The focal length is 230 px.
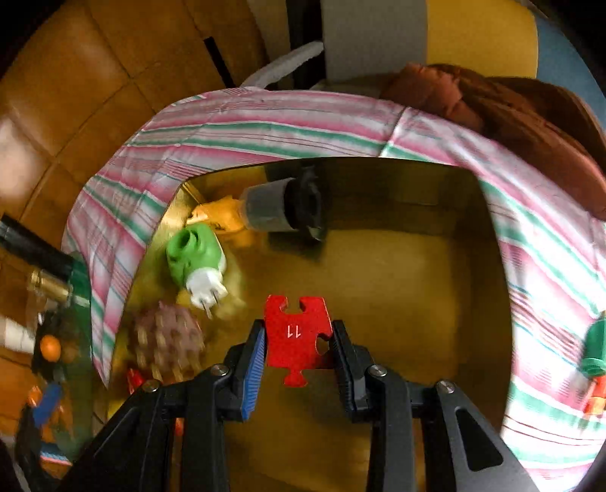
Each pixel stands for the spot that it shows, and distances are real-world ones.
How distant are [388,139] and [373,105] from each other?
0.093m

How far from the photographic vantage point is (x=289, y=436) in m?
0.137

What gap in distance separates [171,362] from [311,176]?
17.2cm

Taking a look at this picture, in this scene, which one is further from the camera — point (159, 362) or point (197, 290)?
point (197, 290)

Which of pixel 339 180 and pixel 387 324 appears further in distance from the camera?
pixel 339 180

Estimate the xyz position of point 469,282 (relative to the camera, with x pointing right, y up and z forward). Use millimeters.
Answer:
(136, -14, 147)

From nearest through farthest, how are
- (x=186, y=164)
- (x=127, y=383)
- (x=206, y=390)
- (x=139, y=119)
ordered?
(x=206, y=390), (x=127, y=383), (x=186, y=164), (x=139, y=119)

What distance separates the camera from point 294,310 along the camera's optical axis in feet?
0.585

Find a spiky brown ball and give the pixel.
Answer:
[167,343]

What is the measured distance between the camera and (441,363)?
133 millimetres

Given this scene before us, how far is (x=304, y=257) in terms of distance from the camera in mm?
195

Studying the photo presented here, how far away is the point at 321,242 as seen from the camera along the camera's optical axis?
197mm

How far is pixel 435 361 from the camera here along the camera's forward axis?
5.32 inches

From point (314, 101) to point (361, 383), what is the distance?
1.256ft

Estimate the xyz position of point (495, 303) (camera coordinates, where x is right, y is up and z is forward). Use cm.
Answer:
(12.6, -2.5, 10.7)

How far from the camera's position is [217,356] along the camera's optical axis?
0.579 ft

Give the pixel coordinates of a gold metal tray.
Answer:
(398, 273)

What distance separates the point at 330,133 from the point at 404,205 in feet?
0.465

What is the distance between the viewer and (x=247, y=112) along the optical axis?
1.114 feet

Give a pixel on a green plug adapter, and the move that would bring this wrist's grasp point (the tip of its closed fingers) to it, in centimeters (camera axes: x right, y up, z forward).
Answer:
(195,254), offset (-8.4, 4.5, 4.7)
